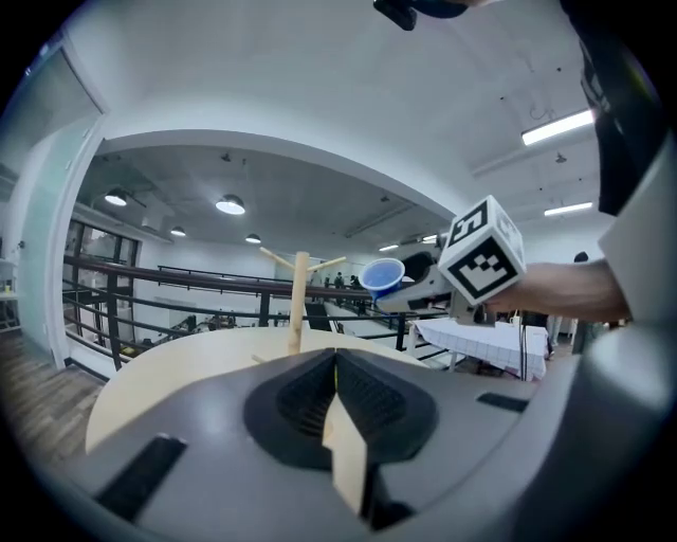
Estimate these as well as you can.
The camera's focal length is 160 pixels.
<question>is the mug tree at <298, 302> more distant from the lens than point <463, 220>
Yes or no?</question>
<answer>yes</answer>
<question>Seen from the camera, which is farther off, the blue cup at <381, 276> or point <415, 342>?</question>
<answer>That would be point <415, 342>.</answer>
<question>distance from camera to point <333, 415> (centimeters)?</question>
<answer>I'd say 28.4 cm.</answer>
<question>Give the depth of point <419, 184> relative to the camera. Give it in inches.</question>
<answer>65.7 in, roughly.</answer>
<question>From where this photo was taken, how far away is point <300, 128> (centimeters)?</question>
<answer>Somewhere near 112.9 cm.</answer>
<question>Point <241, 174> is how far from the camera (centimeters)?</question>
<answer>Depth: 285.5 cm.</answer>
